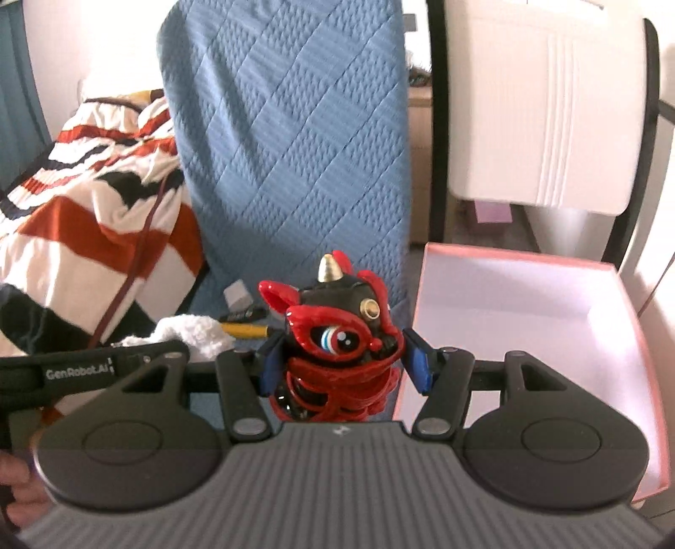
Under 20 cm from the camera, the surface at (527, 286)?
Nope.
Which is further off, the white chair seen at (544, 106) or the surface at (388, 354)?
white chair seen at (544, 106)
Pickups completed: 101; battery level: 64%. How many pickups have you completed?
You have completed 101 pickups.
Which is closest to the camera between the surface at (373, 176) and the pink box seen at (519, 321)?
surface at (373, 176)
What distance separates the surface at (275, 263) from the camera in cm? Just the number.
46.1
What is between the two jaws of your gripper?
A shiny red and black figure with a gold horn is between the jaws.
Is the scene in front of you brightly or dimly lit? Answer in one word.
Brightly
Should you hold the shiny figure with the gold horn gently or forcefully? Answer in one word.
Gently
